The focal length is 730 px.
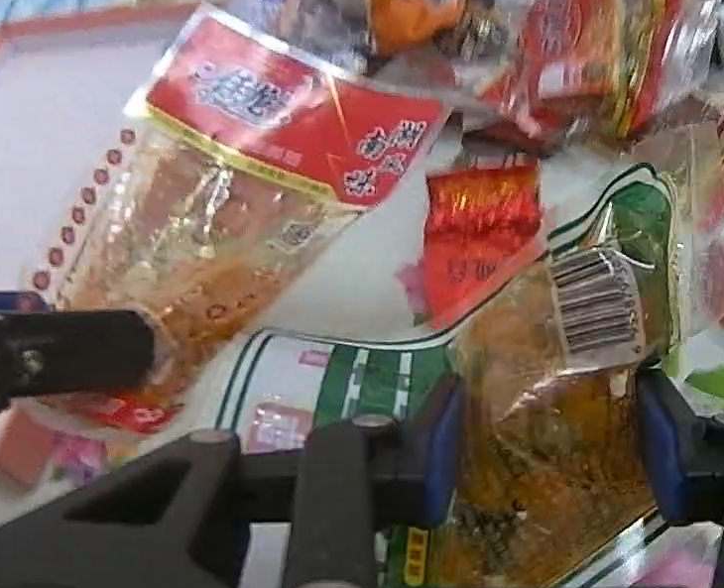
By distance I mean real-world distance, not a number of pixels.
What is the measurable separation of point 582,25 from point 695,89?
7.0 centimetres

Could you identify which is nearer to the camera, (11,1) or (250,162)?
(250,162)

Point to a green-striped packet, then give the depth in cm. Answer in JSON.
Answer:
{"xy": [555, 394], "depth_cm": 13.1}

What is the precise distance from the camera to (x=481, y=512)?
0.13 meters

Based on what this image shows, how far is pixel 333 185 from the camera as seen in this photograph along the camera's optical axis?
22.3 centimetres

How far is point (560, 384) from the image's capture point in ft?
0.43

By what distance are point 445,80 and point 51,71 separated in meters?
0.36

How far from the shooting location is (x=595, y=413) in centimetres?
12.8

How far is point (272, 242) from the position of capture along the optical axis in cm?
21.6

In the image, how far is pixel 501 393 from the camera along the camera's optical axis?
137 millimetres

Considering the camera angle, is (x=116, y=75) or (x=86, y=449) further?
(x=116, y=75)

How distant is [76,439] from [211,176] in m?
0.17

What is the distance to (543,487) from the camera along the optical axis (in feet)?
0.42

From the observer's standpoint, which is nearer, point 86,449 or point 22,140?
point 86,449

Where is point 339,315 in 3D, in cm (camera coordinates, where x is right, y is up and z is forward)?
(-1.0, -1.0, 32.8)

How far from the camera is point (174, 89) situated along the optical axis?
0.22m

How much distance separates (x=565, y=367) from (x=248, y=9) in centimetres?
33.9

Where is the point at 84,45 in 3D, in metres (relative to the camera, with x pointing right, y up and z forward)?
(-0.244, 0.197, 0.567)
